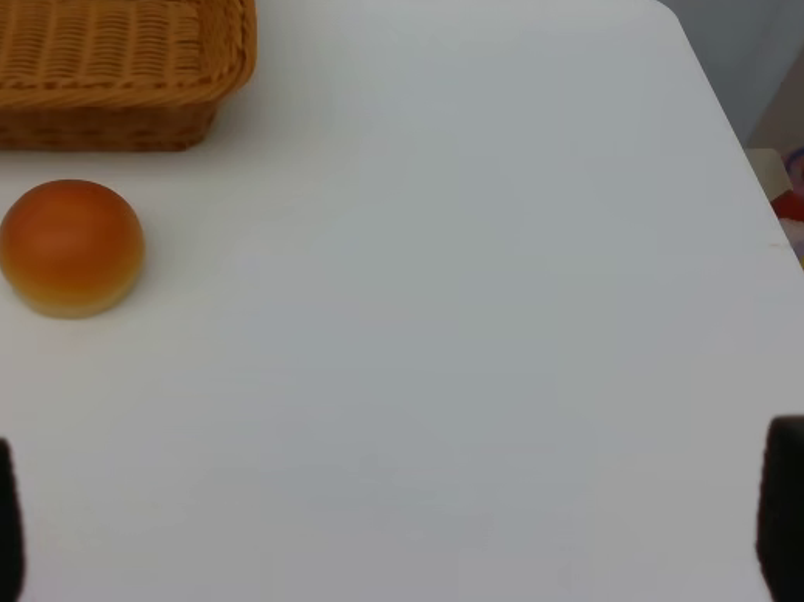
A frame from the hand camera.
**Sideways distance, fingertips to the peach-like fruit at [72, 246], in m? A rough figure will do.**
Left: 0.13 m.

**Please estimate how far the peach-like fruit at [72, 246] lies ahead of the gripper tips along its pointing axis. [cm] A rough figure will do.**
29 cm.

